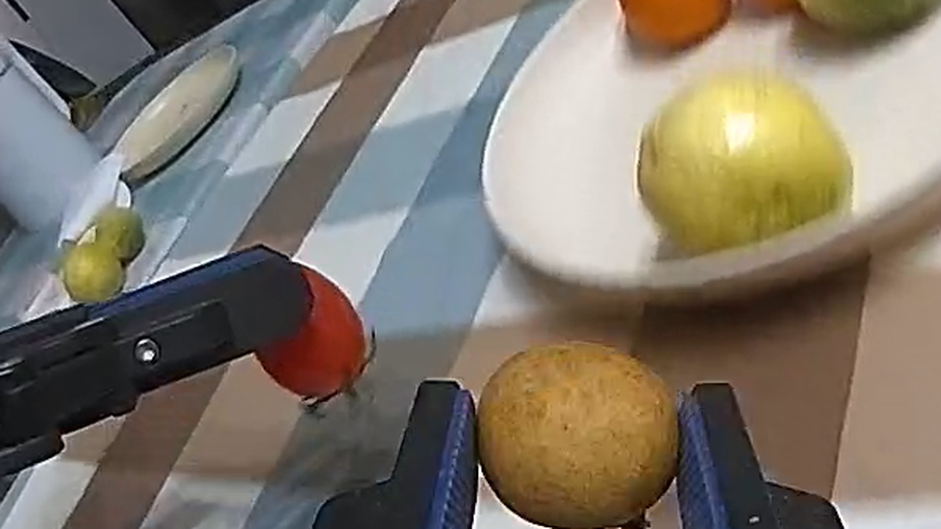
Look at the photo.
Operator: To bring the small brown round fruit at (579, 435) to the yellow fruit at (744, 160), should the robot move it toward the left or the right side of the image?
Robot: right
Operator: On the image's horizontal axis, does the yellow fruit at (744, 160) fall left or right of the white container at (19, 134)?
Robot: right
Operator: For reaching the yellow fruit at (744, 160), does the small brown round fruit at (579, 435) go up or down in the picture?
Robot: up
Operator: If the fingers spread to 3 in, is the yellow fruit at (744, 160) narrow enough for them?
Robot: yep
